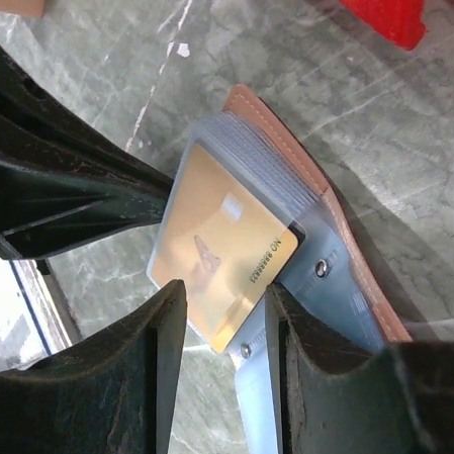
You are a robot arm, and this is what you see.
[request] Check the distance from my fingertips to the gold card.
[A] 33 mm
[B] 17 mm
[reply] [B]
